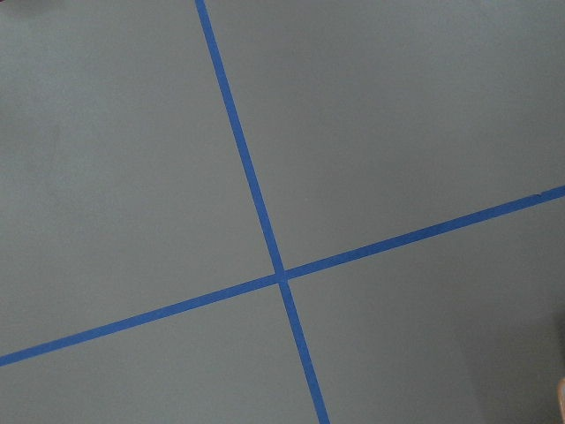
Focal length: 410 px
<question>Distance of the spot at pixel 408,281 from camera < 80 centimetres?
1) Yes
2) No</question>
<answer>1</answer>
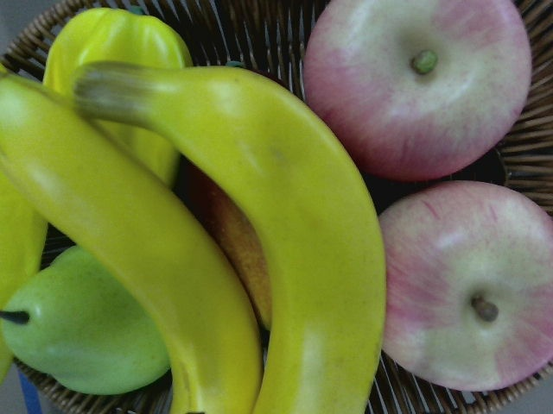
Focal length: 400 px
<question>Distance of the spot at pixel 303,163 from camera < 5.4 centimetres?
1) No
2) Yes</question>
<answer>1</answer>
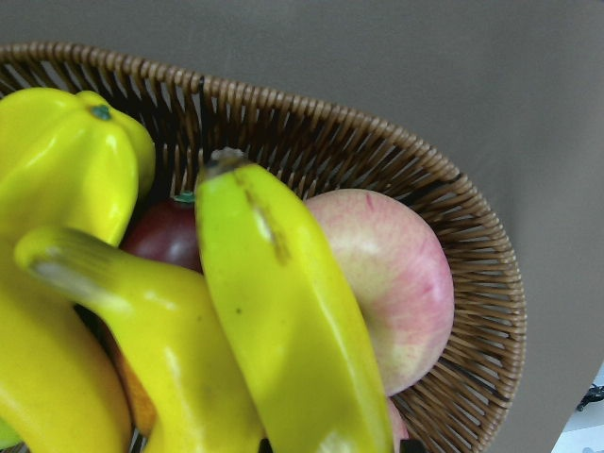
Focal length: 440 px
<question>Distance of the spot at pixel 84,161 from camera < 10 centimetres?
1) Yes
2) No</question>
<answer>2</answer>
